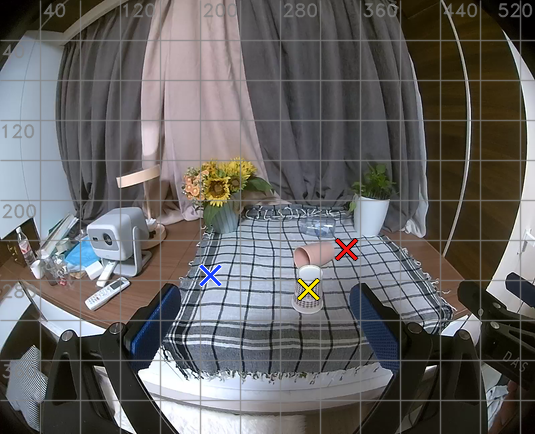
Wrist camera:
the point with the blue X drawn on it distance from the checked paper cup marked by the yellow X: 11.1 inches
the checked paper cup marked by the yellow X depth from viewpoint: 15.7 inches
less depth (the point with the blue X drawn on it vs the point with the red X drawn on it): The point with the blue X drawn on it
